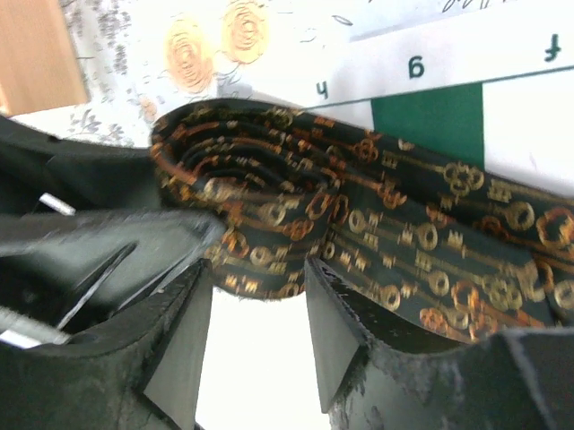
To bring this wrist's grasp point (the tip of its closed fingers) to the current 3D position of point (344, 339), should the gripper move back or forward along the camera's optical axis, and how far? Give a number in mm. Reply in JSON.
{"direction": "back", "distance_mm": 64}

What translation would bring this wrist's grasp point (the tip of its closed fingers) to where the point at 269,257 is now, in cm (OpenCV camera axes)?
(0.4, -0.3, 0.8)

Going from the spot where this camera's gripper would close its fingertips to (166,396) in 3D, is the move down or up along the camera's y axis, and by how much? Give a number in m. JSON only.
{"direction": "down", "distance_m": 0.019}

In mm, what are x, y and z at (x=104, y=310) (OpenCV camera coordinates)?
(-81, 43, 166)

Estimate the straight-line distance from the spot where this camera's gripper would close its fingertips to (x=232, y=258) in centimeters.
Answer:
1.5

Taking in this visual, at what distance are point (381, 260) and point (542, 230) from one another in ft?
0.177

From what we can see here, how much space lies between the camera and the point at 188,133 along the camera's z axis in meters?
0.163

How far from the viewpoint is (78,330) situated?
0.522 ft

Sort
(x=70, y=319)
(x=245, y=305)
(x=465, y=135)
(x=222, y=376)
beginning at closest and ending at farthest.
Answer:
(x=465, y=135) < (x=70, y=319) < (x=245, y=305) < (x=222, y=376)

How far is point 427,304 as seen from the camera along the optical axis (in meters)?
0.149

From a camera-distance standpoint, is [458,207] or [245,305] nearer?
[458,207]

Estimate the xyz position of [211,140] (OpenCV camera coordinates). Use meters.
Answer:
(-0.033, -0.033, 0.168)

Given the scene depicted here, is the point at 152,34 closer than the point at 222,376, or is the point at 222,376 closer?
the point at 152,34

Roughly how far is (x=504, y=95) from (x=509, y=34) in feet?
0.055

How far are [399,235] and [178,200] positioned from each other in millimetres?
85

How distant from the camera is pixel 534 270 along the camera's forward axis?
119mm

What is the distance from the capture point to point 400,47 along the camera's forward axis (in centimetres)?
13.4

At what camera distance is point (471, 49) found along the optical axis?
122mm

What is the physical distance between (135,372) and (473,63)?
126 millimetres

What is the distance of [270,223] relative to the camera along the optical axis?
0.147m

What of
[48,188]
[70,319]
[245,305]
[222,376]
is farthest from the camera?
[222,376]

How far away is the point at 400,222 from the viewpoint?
0.459 feet

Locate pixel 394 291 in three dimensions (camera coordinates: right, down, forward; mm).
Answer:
(43, 31, 160)

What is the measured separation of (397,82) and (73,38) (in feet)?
0.734

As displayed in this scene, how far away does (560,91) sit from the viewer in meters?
0.114

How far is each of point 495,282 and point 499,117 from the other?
0.170ft

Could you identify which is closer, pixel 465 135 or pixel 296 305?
pixel 465 135
